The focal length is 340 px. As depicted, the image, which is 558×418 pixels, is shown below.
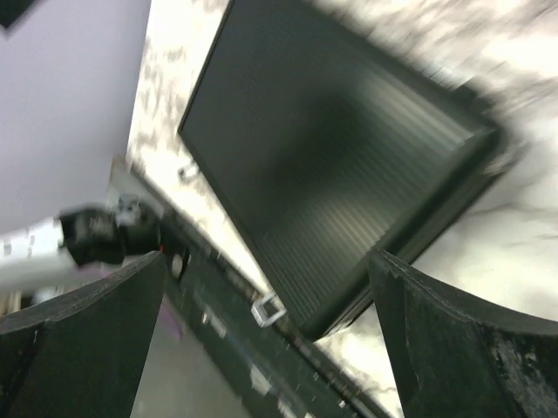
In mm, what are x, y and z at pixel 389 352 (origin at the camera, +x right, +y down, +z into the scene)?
(37, 49, 117)

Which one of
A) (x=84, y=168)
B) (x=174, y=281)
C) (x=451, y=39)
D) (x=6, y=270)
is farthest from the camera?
(x=84, y=168)

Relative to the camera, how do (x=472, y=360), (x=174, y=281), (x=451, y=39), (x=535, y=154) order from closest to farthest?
(x=472, y=360) → (x=535, y=154) → (x=451, y=39) → (x=174, y=281)

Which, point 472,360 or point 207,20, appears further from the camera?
point 207,20

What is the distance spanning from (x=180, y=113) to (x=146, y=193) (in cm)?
18.6

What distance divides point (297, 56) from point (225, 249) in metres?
0.27

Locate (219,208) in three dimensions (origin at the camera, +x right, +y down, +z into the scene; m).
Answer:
(-0.085, -0.003, 0.468)

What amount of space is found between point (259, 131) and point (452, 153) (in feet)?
0.56

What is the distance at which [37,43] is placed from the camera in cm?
60.3

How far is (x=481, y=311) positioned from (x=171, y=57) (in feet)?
2.00

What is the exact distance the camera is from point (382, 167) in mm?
221

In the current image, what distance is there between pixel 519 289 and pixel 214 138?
29.7cm

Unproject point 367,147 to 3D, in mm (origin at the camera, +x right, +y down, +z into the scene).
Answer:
(58, -42, 230)

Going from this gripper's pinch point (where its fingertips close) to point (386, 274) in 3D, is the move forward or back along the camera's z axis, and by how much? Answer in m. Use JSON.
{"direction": "back", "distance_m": 0.031}

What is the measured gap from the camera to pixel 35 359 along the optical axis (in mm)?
66

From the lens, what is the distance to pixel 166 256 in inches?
22.85

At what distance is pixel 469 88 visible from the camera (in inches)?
9.45

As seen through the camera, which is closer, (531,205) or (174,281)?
(531,205)

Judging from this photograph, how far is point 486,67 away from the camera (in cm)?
23.2

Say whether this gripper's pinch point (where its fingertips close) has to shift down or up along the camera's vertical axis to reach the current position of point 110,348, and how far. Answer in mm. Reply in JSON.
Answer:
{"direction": "down", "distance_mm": 19}

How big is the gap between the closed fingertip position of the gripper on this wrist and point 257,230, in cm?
16.4

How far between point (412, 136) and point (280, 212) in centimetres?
12.5

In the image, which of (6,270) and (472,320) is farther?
(6,270)

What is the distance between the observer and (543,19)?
210 millimetres

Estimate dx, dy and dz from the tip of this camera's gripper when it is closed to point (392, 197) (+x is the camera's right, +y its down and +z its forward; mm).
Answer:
(77, -28, 67)

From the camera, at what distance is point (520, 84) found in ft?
0.72

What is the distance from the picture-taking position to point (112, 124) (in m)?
0.74
